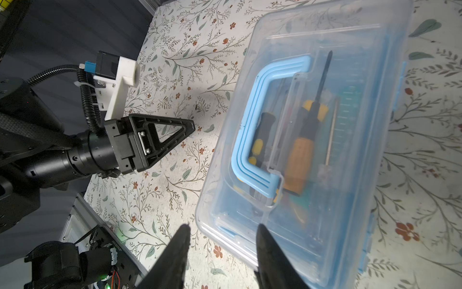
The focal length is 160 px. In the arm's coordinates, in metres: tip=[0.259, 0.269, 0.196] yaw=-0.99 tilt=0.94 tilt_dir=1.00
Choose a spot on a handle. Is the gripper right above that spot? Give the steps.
Handle: at (250, 117)
Where the gripper would land: (280, 215)
Error right in the image ≈ 0.005 m, ignoring height (the point only appears left of the landing spot because of the viewpoint)
Error up in the image ≈ 0.095 m
Image right, in the arm's axes = (cos(yaw), sin(yaw)) = (cos(-0.99), sin(-0.99)) = (0.549, -0.836)
Image up, in the arm's axes = (-sin(yaw), cos(yaw)) = (0.836, 0.549)
Move = error right × image right + error up × image up = 0.005 × (0.549, -0.836) + 0.095 × (0.836, 0.549) = (0.082, 0.048) m
New position = tip + move = (0.259, 0.269) + (0.082, 0.048) = (0.341, 0.317) m
Distance to move = √(0.082² + 0.048²) = 0.095 m
Lined up (within 0.02 m)? 0.095 ≥ 0.02, so no
